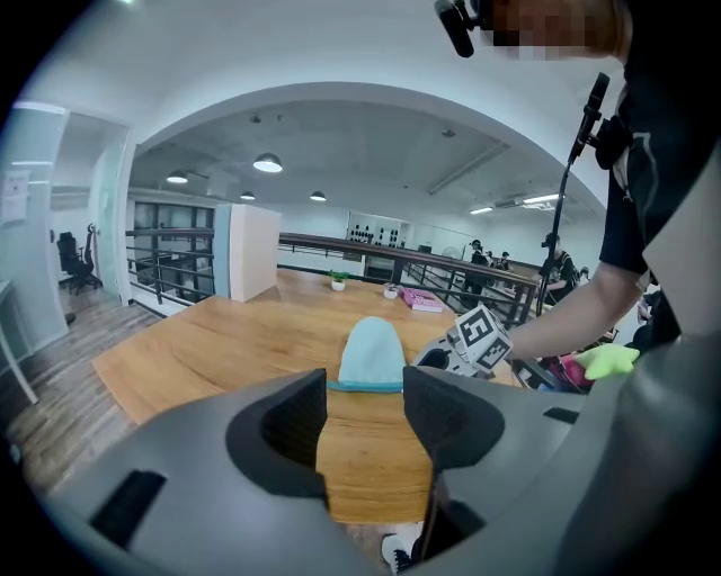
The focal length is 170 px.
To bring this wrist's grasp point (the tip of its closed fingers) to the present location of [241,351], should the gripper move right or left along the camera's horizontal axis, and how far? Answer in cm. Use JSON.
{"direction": "left", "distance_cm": 26.9}

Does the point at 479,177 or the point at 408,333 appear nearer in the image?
the point at 408,333

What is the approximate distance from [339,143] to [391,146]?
3.993 feet

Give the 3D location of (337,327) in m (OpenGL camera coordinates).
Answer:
(-0.071, -0.124, -0.488)

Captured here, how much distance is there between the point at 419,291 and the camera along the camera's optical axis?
0.920 metres

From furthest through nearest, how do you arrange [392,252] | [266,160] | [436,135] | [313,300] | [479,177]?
1. [479,177]
2. [436,135]
3. [266,160]
4. [392,252]
5. [313,300]

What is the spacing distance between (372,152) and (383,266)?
3.724m

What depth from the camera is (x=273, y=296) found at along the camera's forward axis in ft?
2.014

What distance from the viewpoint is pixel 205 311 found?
41.1 centimetres

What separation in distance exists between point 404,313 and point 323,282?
0.452 metres

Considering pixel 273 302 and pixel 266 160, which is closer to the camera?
pixel 273 302

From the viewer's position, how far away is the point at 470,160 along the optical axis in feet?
9.745

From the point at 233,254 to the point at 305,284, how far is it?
15.18 inches

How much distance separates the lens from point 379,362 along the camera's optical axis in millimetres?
335

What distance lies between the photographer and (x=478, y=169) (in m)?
3.138

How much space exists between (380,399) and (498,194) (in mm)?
6146

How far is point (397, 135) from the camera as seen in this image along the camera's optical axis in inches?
110.04

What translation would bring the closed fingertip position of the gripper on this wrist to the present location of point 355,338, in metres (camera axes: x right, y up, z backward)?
(-0.022, -0.065, -0.266)

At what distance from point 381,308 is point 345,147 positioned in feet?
14.765

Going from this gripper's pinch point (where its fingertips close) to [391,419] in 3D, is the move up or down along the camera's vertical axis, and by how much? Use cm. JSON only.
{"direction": "down", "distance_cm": 16.6}

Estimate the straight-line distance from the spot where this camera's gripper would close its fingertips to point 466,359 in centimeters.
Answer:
22.6

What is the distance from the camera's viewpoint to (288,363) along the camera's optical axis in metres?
0.318

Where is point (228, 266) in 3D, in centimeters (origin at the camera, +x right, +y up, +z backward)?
(-44.4, 6.6, -48.0)

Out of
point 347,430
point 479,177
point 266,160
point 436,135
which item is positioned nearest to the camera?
point 347,430

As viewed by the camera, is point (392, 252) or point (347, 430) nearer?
point (347, 430)

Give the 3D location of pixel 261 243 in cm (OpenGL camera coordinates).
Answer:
(-36.7, 15.7, -56.6)

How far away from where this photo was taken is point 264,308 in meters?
0.511
